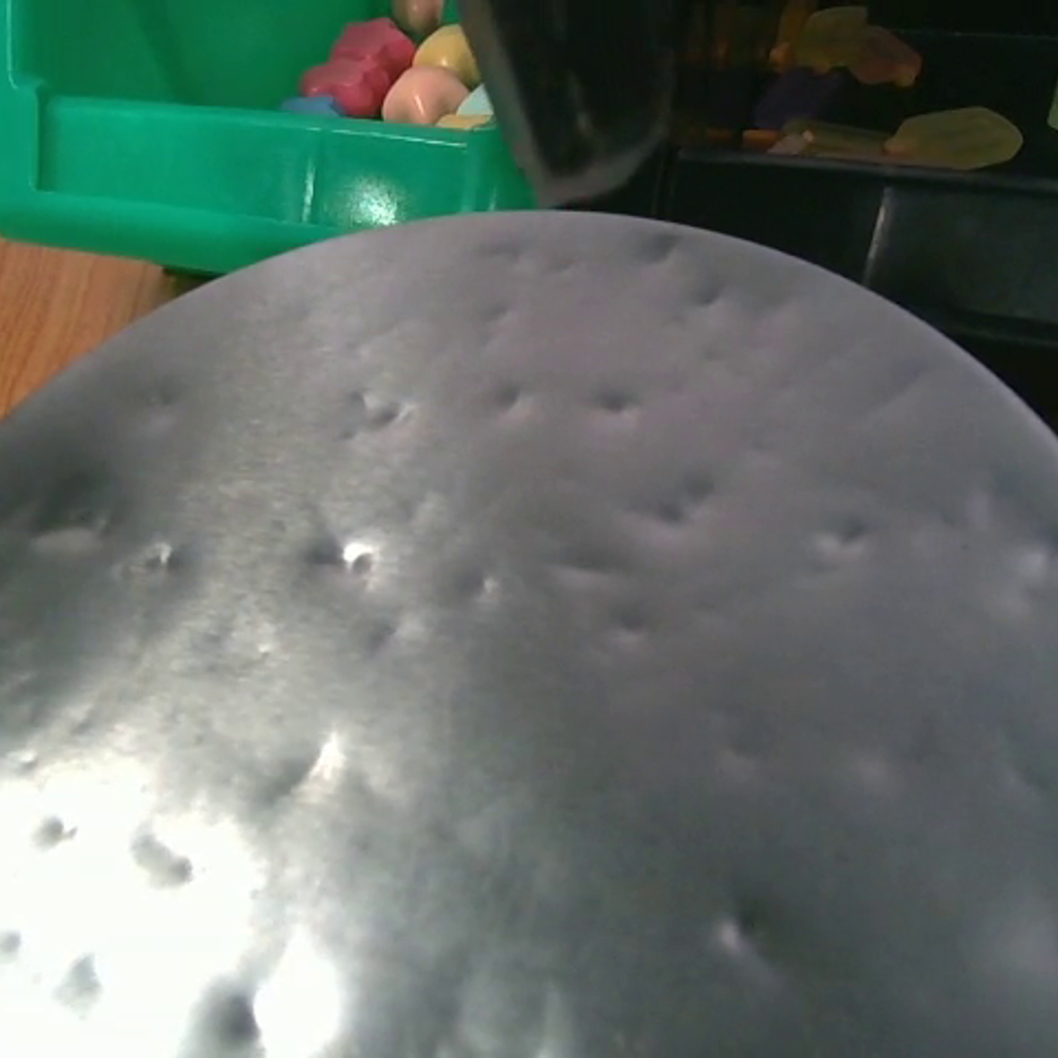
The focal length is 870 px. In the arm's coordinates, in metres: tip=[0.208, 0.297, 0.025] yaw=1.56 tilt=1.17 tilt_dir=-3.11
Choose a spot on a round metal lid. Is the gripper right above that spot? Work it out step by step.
Round metal lid: pixel (538, 633)
Spot straight below the gripper: (513, 833)
Gap right in the picture ≈ 0.007 m
Gap up in the picture ≈ -0.008 m (measured parallel to the ground, though from here the point appears above the landing spot)
Picture right, in the arm's axes = (cos(yaw), sin(yaw)) = (cos(1.56), sin(1.56)) = (0.011, 1.000)
Picture up, in the arm's axes = (-sin(yaw), cos(yaw)) = (-1.000, 0.011)
Move = gap right * picture right + gap up * picture up = 0.007 * (0.011, 1.000) + (-0.008) * (-1.000, 0.011) = (0.008, 0.007) m
Target = tip + move = (0.208, 0.297) + (0.008, 0.007) = (0.216, 0.304) m
Length of the move = sqrt(0.008^2 + 0.007^2) = 0.011 m
Lined up (within 0.02 m)? 0.011 < 0.02, so yes
